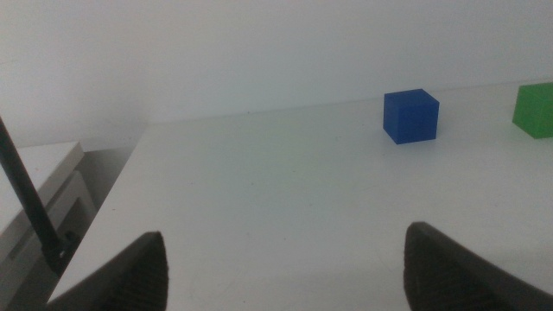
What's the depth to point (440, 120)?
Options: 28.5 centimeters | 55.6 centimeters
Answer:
55.6 centimeters
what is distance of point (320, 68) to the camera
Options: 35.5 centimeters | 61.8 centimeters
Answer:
61.8 centimeters
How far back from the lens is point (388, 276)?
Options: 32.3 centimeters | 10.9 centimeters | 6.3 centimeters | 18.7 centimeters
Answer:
32.3 centimeters
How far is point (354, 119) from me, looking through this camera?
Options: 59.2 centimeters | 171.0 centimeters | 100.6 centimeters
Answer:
59.2 centimeters
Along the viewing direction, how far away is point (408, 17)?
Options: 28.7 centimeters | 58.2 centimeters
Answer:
58.2 centimeters
